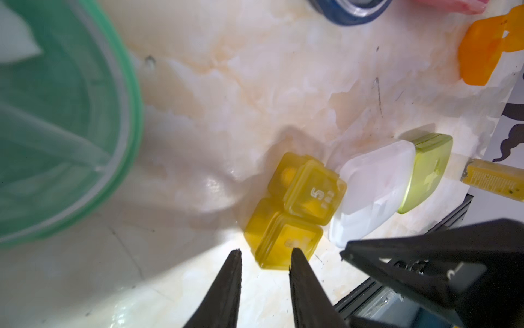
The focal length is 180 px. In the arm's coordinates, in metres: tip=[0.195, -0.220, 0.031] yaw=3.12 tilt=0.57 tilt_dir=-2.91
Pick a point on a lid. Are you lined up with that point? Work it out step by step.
Lid: at (434, 146)
Where the gripper would land: (263, 263)
Gap right in the image ~ 0.203 m
Gap up in the image ~ 0.029 m
Image right, in the arm's axes = (cos(yaw), sin(yaw)) = (cos(3.12), sin(3.12)) = (-1.000, 0.022)
Image up, in the arm's axes = (-sin(yaw), cos(yaw)) = (-0.022, -1.000)
Move = gap right * image right + gap up * image up = 0.203 * (-1.000, 0.022) + 0.029 * (-0.022, -1.000) = (-0.204, -0.025) m
New position = tip + move = (0.195, -0.220) + (-0.204, -0.025) = (-0.009, -0.245) m
Distance to move = sqrt((-0.204)**2 + (-0.025)**2) = 0.206 m
Lined up (within 0.02 m)? 0.206 >= 0.02, so no
